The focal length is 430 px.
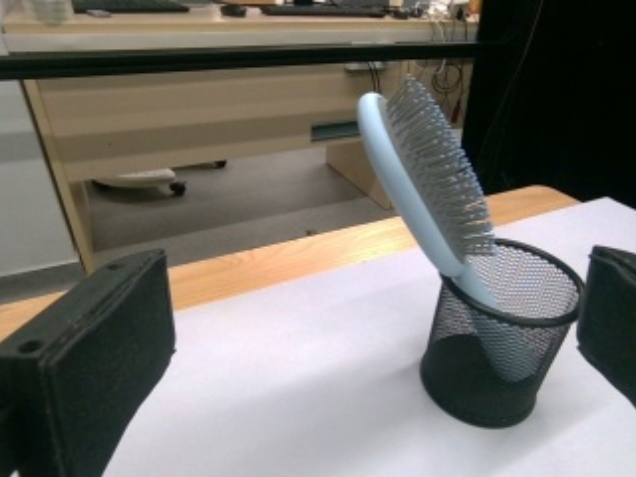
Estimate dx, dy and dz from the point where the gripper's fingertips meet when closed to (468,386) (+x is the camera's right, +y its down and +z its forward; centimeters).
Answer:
(8.3, 8.9, 16.3)

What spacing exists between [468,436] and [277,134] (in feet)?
4.310

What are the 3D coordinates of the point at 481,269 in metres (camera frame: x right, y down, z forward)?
(0.117, 0.022, 0.303)

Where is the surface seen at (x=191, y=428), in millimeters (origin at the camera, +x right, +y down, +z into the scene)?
(-81, 122, 277)

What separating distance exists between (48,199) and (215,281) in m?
1.047

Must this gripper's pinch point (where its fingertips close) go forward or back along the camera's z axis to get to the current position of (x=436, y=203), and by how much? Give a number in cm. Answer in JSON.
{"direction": "forward", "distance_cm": 10.8}

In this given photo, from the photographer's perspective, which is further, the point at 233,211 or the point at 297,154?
the point at 297,154

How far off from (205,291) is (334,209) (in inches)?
56.57

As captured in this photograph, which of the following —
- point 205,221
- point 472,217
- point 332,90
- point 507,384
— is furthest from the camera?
point 205,221

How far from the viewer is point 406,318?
1.217 ft

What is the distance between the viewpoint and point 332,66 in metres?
1.418

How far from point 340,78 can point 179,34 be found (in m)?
0.543

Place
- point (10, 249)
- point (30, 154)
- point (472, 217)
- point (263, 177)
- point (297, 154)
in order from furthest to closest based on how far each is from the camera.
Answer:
1. point (297, 154)
2. point (263, 177)
3. point (10, 249)
4. point (30, 154)
5. point (472, 217)

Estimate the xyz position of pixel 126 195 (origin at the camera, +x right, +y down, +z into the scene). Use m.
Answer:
(-0.832, -0.186, 1.884)

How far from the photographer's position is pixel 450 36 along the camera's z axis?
153.2 cm

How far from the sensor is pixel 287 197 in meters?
1.920

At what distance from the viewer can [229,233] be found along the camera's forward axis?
1648 millimetres

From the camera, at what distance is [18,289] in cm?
129.8

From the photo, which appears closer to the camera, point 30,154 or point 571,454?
point 571,454

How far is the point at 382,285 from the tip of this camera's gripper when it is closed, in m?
0.304

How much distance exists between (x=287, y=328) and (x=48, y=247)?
123.3 cm

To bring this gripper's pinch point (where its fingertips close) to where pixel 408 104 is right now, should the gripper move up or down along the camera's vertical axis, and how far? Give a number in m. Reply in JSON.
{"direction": "up", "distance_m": 0.073}

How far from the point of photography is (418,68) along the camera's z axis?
1.562 m

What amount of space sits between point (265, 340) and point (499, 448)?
182 millimetres

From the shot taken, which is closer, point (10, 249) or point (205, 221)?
point (10, 249)

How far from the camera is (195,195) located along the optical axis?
190.4 cm

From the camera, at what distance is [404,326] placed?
0.361 metres
